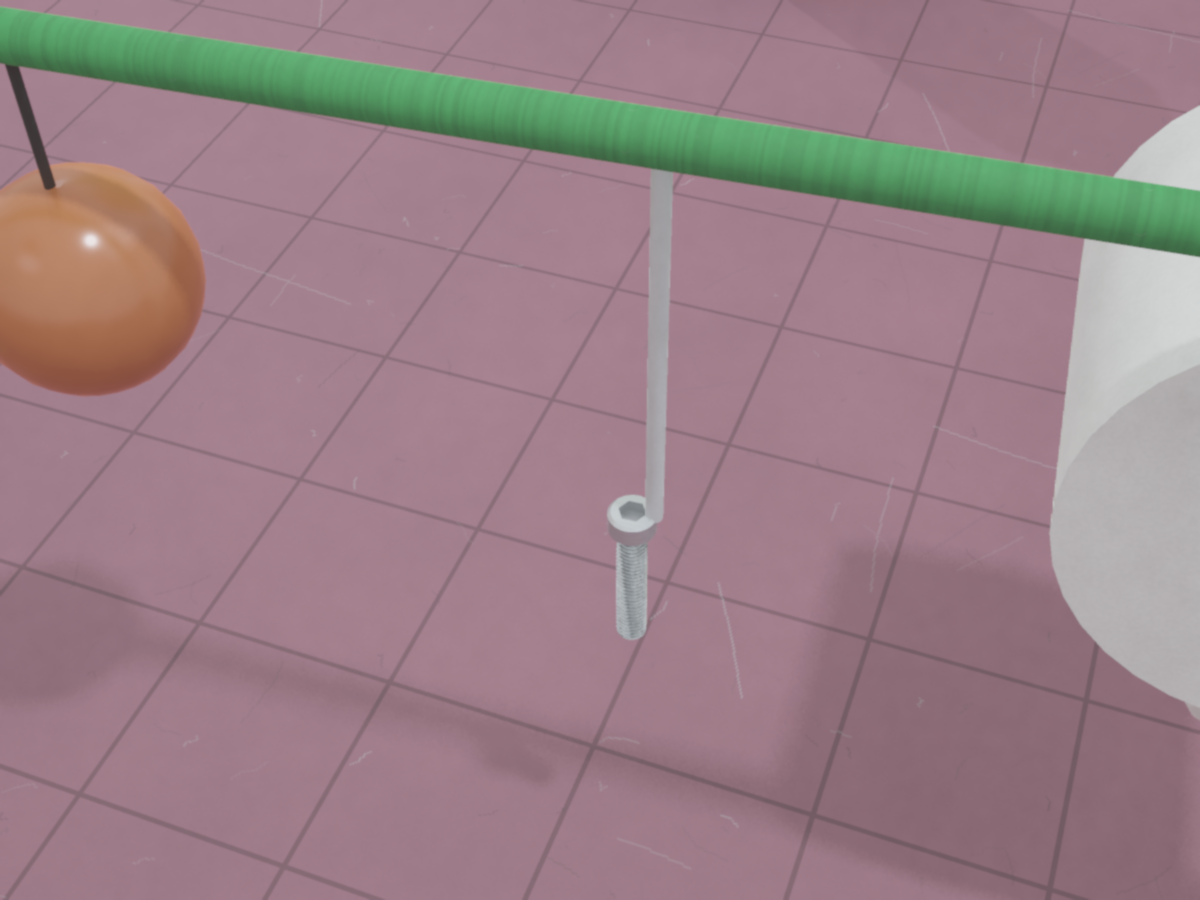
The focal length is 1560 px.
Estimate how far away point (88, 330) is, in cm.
27.1
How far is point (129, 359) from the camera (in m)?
0.28
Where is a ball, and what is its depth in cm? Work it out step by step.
Position in the image: (95, 280)
Endpoints: (102, 395), (103, 164)
Size in the image = √((103 - 102)² + (395 - 164)²) = 231 px
Real size ≈ 4.1 cm
Distance = focal length · real size / size in the image = 1560 · 4.1 / 231 = 27.7 cm
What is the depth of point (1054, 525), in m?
0.26
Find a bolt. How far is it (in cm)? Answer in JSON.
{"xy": [631, 562], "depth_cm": 29.5}
